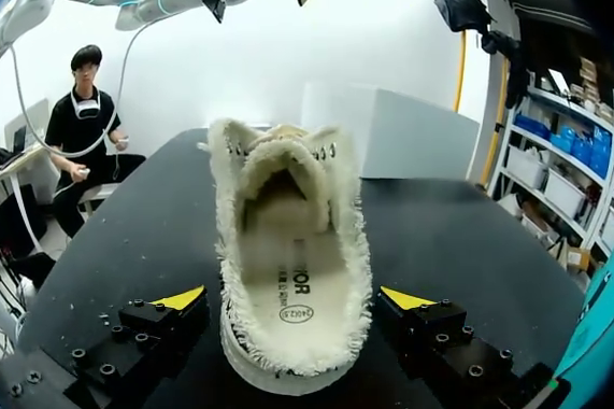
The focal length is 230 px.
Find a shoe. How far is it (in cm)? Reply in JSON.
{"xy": [291, 248], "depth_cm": 14.9}
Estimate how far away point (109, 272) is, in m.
0.136
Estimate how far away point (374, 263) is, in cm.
17.8
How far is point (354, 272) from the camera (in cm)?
10.0
